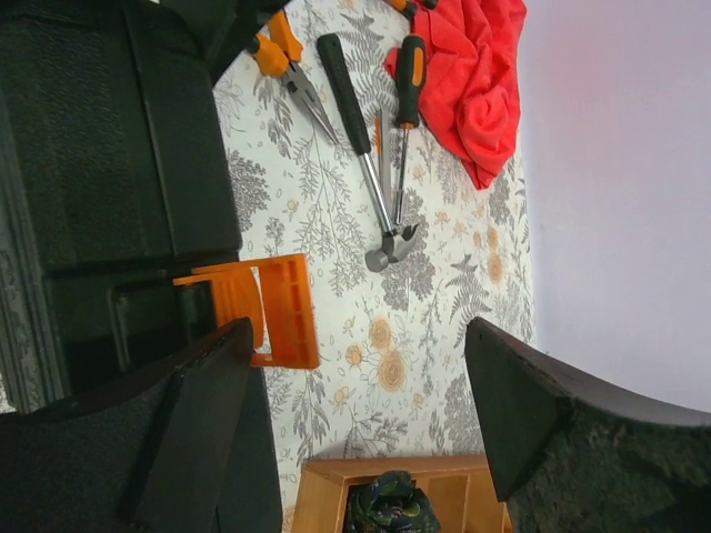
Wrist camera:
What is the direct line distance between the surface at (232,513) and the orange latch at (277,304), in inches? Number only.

3.2

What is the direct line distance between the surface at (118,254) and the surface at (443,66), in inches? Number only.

17.0

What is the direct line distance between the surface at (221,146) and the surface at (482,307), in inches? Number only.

17.9

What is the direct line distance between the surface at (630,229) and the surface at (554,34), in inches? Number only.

12.0

